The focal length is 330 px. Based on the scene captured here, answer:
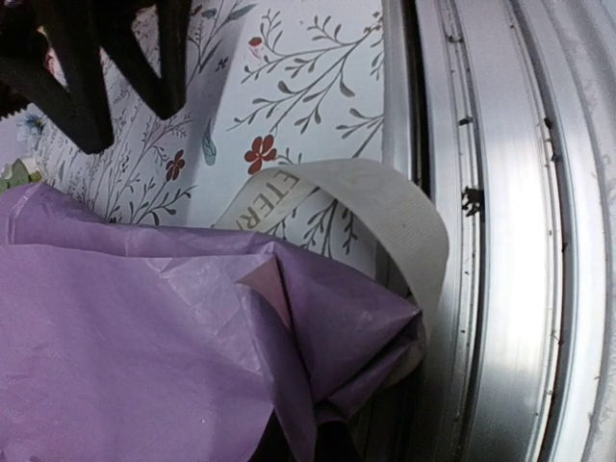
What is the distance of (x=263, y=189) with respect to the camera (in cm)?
14.2

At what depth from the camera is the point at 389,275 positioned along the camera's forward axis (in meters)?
0.108

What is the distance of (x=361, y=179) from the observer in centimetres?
11.1

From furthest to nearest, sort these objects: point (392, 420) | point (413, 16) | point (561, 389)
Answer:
1. point (413, 16)
2. point (392, 420)
3. point (561, 389)

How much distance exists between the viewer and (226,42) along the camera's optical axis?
0.611ft

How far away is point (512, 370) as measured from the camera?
0.080m

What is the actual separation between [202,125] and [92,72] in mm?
94

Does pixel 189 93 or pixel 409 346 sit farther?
pixel 189 93

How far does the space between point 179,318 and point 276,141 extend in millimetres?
90

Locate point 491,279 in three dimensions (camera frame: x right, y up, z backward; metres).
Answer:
(0.058, -0.017, -0.090)

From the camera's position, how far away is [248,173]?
0.148 m

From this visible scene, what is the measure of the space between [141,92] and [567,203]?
17.9cm

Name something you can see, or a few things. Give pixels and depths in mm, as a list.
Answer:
- ribbon (385,206): 104 mm

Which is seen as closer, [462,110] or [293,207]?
[462,110]

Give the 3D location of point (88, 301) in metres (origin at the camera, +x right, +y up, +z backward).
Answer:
(-0.124, -0.043, -0.156)

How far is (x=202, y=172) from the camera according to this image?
164 mm

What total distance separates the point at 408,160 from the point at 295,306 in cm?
6.6

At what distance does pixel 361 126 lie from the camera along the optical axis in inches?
4.92
